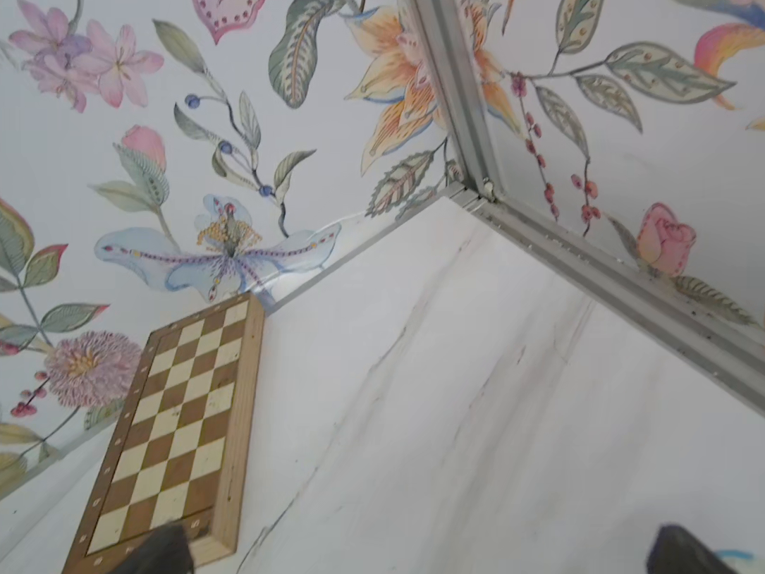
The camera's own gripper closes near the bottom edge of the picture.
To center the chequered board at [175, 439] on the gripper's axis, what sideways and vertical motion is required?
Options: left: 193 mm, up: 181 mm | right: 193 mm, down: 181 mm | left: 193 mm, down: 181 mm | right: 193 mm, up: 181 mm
left: 193 mm, down: 181 mm
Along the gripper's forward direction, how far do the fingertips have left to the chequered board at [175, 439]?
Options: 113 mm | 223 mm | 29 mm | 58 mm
223 mm
